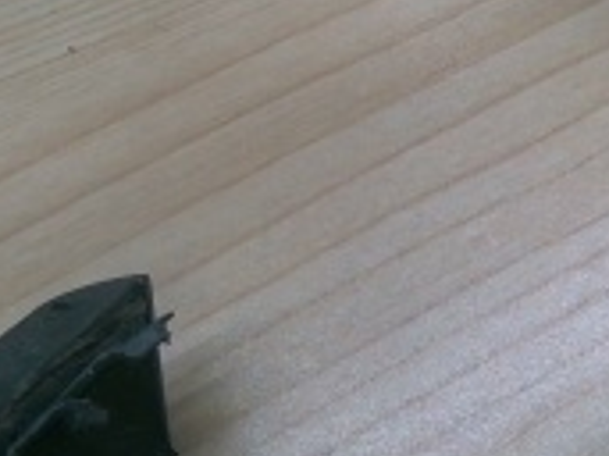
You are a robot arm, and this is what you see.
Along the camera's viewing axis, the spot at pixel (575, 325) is 10.2 centimetres out.
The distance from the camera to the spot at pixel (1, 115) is 13.5 centimetres.
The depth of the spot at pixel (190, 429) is 10.4 centimetres.
